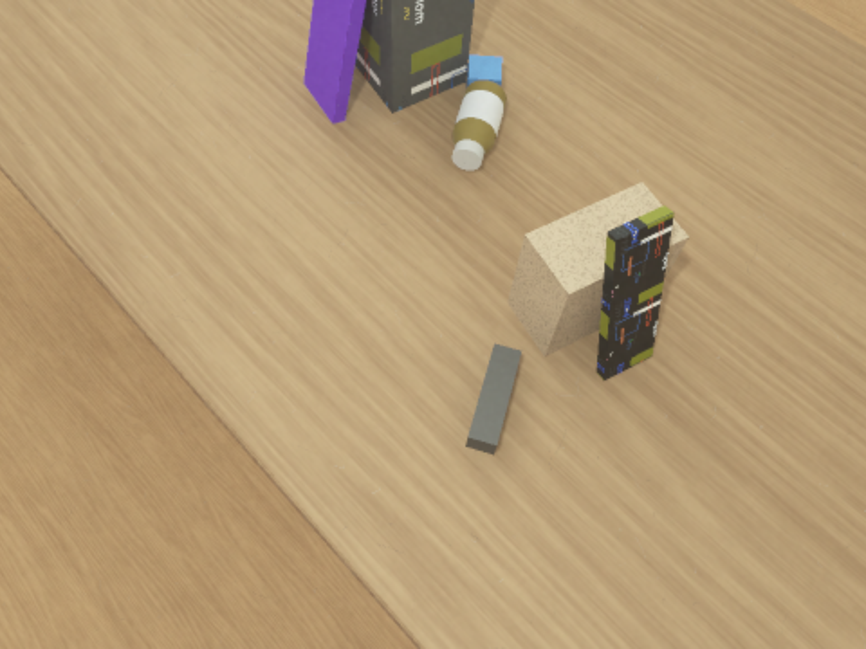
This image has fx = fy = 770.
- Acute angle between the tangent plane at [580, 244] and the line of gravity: 90 deg
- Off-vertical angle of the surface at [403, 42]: 0 deg
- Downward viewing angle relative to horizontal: 61 deg
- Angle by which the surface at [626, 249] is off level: 72 deg
